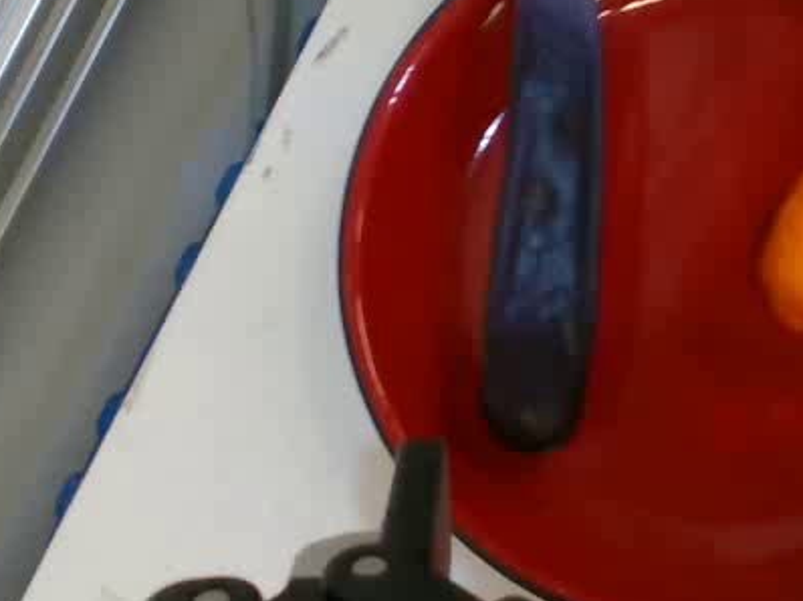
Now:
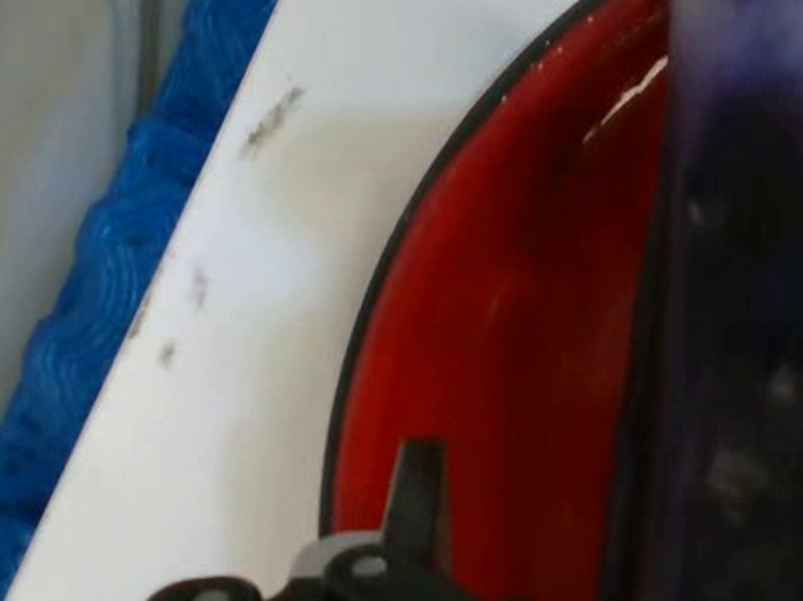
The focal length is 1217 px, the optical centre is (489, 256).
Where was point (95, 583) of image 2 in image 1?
[222, 300]
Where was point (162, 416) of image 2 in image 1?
[263, 208]
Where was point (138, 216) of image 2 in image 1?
hidden
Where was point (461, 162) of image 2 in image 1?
[417, 48]
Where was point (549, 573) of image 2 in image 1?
[465, 283]
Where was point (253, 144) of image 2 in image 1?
[319, 59]
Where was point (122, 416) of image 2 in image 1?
[241, 208]
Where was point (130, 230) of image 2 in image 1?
hidden
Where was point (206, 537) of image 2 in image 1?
[283, 273]
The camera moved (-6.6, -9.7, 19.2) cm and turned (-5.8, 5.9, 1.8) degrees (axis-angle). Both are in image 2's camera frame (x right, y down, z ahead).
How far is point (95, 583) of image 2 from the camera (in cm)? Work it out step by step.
In image 1: (222, 300)
Lens distortion: small
With the camera's turn undone = (222, 300) rotated by (5.8, -5.9, -1.8) degrees = (86, 187)
Disparity in y = 187 - 583 = -396 px
Pixels from centre = 187 - 256 = -69 px
Depth = (focal length * move down - pixels from centre * move ahead) / disparity = (1217 * (-9.7) - (-69) * 19.2) / (-396) = (-11804.9 - (-1324.8)) / (-396) = -10480.1 / (-396) = 26.5 cm
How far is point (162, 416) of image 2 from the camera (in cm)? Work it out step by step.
In image 1: (263, 208)
Lens distortion: small
With the camera's turn undone = (263, 208) rotated by (5.8, -5.9, -1.8) degrees = (124, 90)
Disparity in y = 90 - 416 = -326 px
Pixels from centre = 90 - 256 = -166 px
Depth = (focal length * move down - pixels from centre * move ahead) / disparity = (1217 * (-9.7) - (-166) * 19.2) / (-326) = (-11804.9 - (-3187.2)) / (-326) = -8617.7 / (-326) = 26.4 cm
